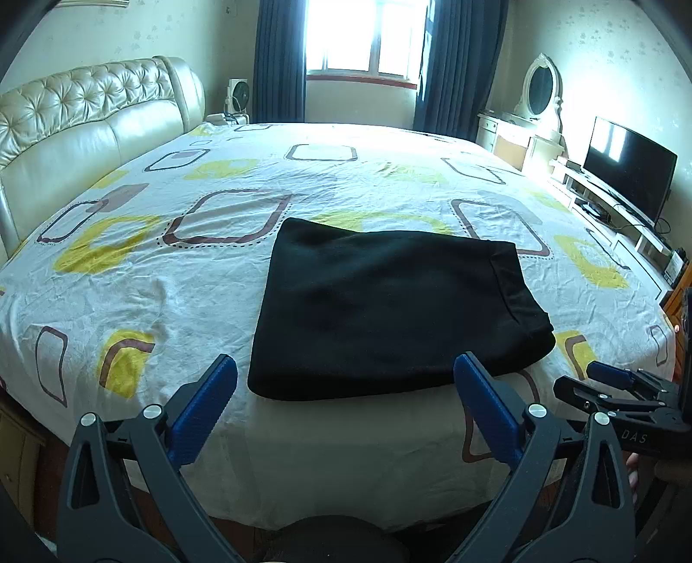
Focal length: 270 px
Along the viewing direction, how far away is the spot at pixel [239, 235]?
38.2cm
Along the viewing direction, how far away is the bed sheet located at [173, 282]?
29.2cm
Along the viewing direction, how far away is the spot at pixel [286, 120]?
251.1cm
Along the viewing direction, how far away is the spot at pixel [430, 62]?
212.0cm
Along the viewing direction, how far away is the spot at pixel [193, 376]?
20.2cm
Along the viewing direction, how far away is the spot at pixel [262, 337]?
21.6cm
